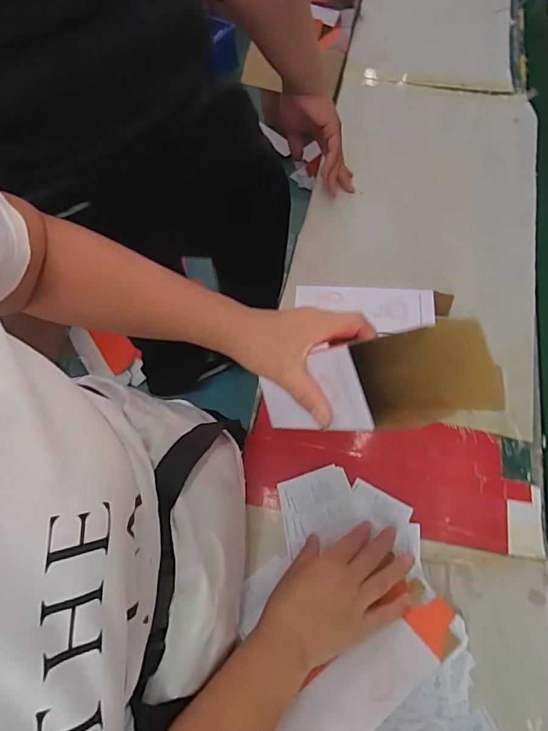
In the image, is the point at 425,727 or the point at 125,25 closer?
the point at 125,25

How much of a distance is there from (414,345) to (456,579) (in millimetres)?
293

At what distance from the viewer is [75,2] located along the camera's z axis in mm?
371

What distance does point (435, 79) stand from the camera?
2.568 feet

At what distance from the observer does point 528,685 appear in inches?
17.45

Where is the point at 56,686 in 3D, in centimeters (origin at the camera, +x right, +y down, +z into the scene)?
(-7.8, 11.6, 19.3)

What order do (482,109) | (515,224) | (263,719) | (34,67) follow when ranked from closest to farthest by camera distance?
(263,719) < (34,67) < (515,224) < (482,109)

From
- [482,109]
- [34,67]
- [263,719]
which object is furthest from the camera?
[482,109]

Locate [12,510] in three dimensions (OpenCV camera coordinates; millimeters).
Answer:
(-94, 51, 187)

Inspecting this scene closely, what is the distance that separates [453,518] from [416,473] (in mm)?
59

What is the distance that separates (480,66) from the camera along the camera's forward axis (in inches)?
30.11

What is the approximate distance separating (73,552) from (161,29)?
0.44 m

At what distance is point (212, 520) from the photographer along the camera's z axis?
1.268ft

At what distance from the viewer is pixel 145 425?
38.9 cm

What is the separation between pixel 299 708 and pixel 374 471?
0.734ft

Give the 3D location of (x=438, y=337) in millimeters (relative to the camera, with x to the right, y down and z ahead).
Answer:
(120, -21, 316)

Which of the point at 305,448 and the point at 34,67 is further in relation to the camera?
the point at 305,448

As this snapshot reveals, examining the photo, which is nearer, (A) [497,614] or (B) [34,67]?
(B) [34,67]

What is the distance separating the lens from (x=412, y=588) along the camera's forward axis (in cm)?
46.0

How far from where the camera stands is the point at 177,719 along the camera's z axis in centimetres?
35.2

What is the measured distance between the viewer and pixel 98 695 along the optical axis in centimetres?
20.6

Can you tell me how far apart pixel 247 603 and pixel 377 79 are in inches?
33.81

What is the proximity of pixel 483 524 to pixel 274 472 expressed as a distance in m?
0.24
